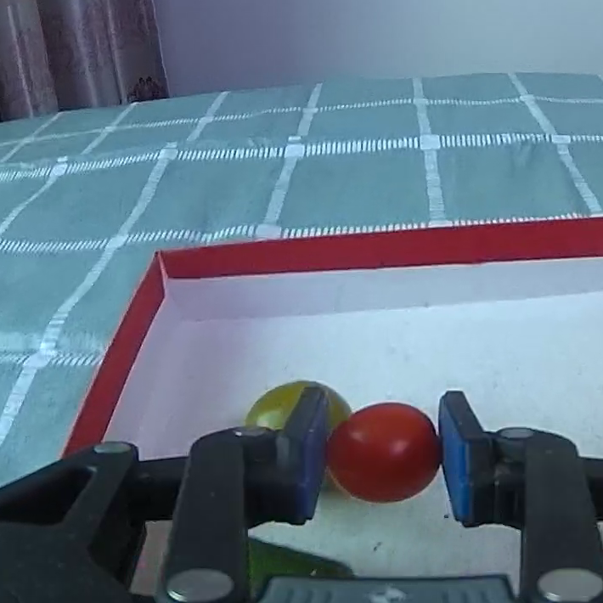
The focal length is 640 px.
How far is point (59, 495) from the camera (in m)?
0.08
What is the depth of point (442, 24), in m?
1.05
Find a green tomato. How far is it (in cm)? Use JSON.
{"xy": [274, 397], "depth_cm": 18.0}
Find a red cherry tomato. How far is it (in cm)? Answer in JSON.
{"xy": [383, 454], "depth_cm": 13.4}
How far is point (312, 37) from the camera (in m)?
1.13
